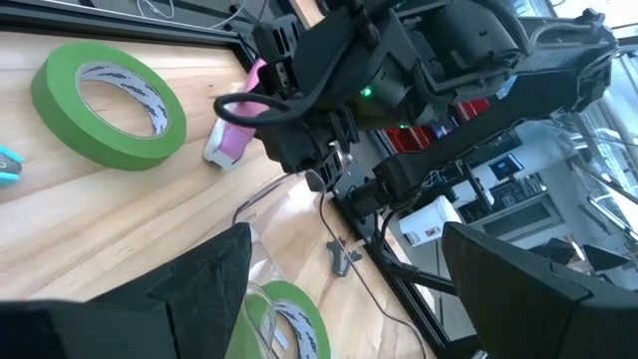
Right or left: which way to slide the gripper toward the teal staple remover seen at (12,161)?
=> Left
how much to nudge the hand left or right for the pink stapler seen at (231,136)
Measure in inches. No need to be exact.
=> Left: 4 in
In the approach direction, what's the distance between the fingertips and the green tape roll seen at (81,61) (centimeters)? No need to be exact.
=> ~19 cm
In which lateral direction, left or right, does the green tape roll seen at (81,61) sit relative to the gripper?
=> Left
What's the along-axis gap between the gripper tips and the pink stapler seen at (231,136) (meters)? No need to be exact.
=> ~0.26 m
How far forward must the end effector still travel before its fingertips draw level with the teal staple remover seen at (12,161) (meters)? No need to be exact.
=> ~0.10 m
